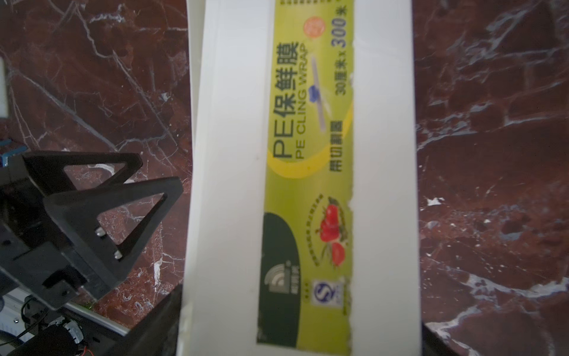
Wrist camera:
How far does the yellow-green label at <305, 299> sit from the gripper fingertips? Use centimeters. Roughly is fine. Close to 3 centimeters.
